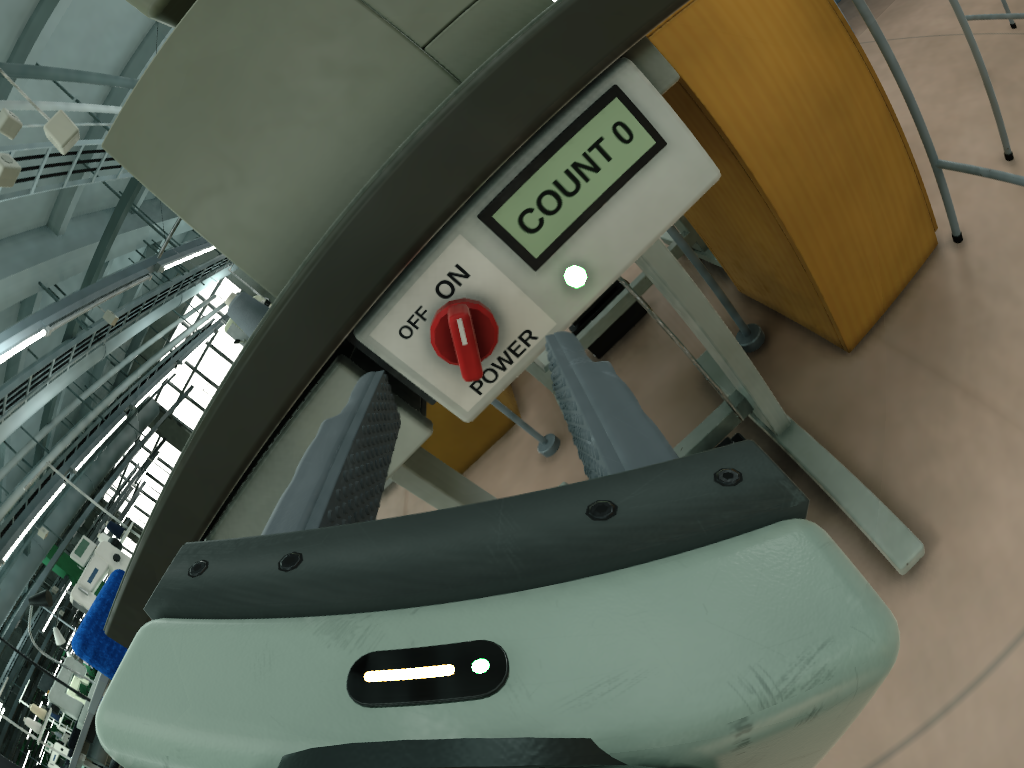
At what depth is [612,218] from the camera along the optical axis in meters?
0.224

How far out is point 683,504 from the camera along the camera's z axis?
2.56 inches

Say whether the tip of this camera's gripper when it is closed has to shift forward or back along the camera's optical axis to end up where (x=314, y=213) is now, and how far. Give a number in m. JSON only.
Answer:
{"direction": "forward", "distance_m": 0.078}

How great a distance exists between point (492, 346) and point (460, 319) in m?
0.032

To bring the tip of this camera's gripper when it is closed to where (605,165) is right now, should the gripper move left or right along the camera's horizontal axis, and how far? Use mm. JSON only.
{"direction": "right", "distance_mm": 61}

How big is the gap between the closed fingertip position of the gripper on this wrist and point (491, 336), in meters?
0.050

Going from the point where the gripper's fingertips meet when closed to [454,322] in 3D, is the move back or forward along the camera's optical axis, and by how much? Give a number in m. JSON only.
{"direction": "forward", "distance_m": 0.021}

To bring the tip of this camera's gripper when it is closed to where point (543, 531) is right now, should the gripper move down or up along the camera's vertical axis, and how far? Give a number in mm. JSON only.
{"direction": "down", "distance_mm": 23}

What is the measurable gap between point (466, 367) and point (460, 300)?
3.4 centimetres

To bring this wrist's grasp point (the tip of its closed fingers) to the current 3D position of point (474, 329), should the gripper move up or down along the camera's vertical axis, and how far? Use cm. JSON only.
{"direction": "up", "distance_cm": 2.5}

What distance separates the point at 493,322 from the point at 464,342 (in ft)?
0.081

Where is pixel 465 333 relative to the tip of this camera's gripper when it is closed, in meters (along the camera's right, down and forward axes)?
(-0.004, -0.021, 0.024)

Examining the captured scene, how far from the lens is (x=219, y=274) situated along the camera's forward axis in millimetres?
6652

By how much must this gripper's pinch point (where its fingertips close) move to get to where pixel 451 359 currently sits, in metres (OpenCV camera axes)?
(-0.014, -0.011, 0.048)

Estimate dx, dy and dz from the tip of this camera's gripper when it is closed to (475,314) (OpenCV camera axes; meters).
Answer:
(-0.001, -0.031, 0.039)

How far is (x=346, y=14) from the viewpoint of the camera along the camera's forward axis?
211mm

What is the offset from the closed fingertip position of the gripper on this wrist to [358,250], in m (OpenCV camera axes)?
(-0.053, -0.059, 0.018)

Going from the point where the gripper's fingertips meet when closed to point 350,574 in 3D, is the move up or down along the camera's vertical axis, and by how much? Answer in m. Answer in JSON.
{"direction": "down", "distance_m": 0.030}

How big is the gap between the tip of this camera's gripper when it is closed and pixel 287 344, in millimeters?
101

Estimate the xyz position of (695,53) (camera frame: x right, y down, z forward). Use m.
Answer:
(0.260, -0.468, 0.527)
